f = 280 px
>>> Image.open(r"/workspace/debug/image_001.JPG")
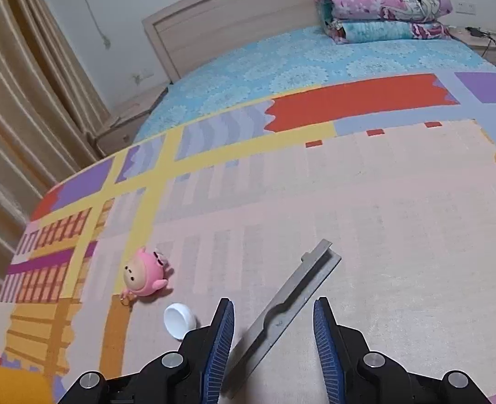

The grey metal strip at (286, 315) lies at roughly 13.5 cm from the camera.
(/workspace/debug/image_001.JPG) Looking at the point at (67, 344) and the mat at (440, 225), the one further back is the point at (67, 344).
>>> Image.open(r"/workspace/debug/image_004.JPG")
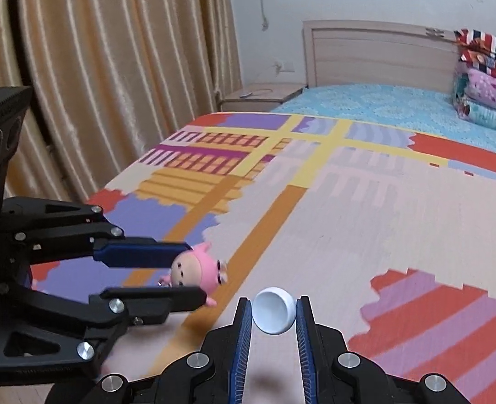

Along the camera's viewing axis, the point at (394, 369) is 13.8 cm out.
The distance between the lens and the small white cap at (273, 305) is 11.2 cm.
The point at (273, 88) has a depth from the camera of 199.3 cm.
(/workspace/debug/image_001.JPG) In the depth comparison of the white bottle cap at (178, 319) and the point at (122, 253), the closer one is the white bottle cap at (178, 319).
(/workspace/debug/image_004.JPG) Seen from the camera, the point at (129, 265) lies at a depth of 15.2 cm.
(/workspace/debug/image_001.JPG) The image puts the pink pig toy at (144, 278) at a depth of 16.5 cm.
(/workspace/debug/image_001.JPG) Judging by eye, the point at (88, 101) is 165.0 cm from the camera.
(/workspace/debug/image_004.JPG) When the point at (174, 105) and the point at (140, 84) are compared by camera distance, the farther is the point at (174, 105).
